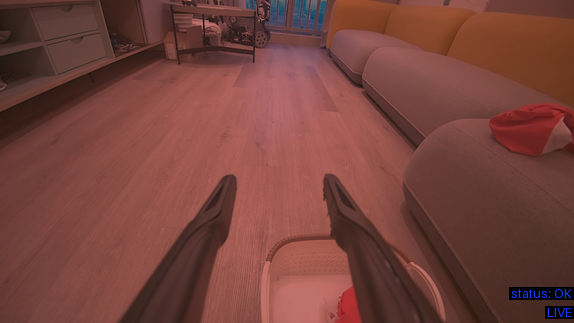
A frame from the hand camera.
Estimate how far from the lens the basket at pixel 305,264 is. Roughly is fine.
Roughly 480 mm from the viewpoint.
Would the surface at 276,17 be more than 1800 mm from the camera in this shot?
yes
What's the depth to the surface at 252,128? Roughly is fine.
Somewhere near 1130 mm.
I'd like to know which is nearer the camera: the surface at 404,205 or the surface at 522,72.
The surface at 404,205 is nearer.
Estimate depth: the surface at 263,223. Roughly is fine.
663 mm from the camera.
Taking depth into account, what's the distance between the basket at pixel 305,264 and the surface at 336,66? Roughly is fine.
I'd say 2336 mm.
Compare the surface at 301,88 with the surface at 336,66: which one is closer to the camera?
It looks like the surface at 301,88 is nearer.
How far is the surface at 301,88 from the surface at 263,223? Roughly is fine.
I'd say 1304 mm.
